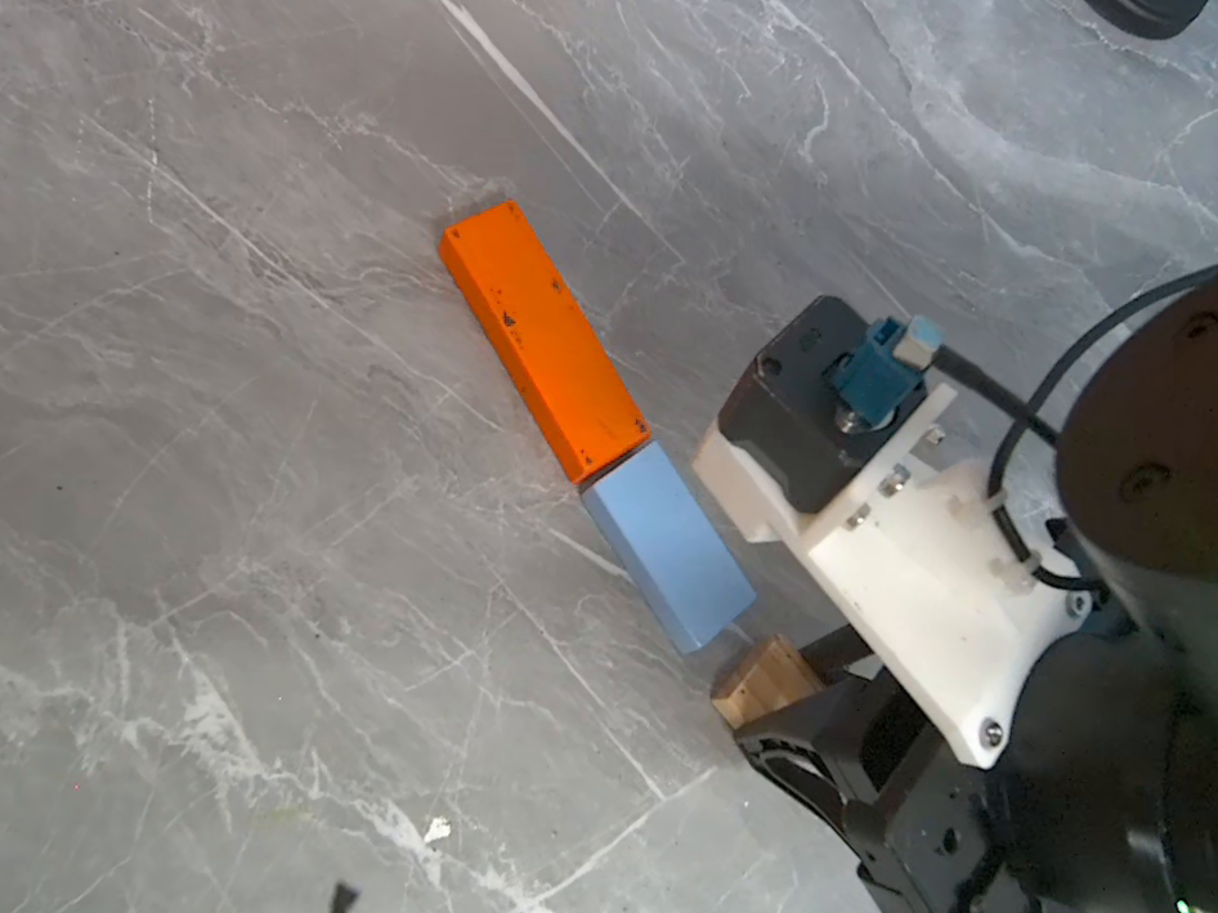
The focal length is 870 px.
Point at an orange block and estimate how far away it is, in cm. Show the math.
Pixel: (582, 406)
Opposite edges: (473, 216), (615, 463)
Size in pixels = sqrt((615 - 473)^2 + (463 - 216)^2) = 285 px
Actual size: about 9.0 cm
Distance = focal length * actual size / size in pixels = 870 * 9.0 / 285 = 27.5 cm
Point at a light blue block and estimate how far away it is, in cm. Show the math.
Pixel: (643, 508)
Opposite edges: (616, 465), (722, 628)
Size in pixels = sqrt((722 - 616)^2 + (628 - 465)^2) = 194 px
Actual size: about 6.0 cm
Distance = focal length * actual size / size in pixels = 870 * 6.0 / 194 = 26.9 cm
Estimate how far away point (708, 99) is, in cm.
35.5
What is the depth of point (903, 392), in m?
0.20
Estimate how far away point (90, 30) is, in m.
0.27
